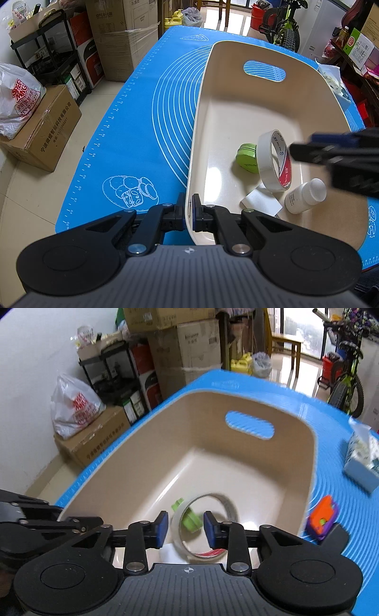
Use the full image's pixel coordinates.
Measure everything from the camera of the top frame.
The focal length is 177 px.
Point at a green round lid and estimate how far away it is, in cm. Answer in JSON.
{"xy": [247, 157], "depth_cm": 23.1}
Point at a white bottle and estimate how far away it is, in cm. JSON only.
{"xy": [306, 196], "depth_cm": 18.3}
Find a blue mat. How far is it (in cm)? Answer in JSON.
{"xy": [142, 119], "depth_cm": 29.6}
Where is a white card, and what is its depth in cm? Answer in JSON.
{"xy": [260, 204], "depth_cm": 20.8}
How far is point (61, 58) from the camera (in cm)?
68.3
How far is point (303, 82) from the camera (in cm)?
25.5
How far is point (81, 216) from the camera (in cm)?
20.8
